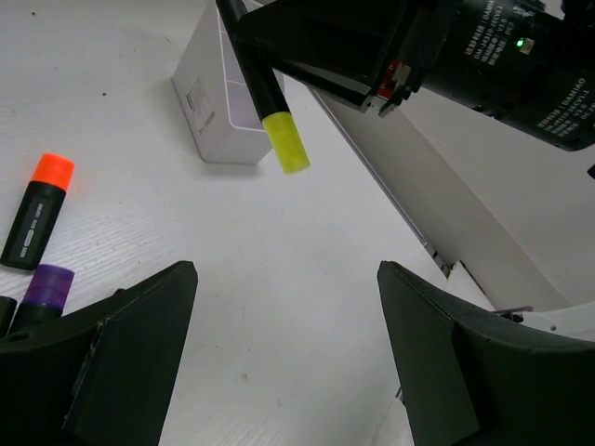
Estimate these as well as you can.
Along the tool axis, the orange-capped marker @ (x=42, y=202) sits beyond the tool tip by 12.1 centimeters.
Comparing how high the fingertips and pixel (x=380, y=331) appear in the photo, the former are higher.
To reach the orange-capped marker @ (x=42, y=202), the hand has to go left.
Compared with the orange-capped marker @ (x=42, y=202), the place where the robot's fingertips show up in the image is lower.
